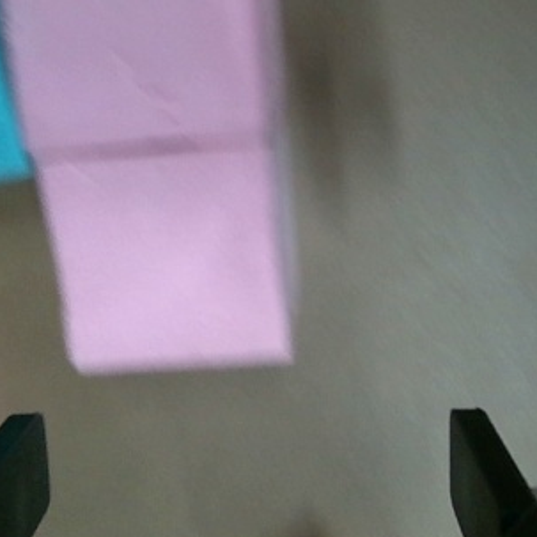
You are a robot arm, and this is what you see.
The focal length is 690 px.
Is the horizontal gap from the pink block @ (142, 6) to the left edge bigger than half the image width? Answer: no
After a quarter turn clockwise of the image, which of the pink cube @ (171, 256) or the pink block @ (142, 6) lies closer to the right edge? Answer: the pink block
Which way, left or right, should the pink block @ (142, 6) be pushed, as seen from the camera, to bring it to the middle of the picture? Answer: right
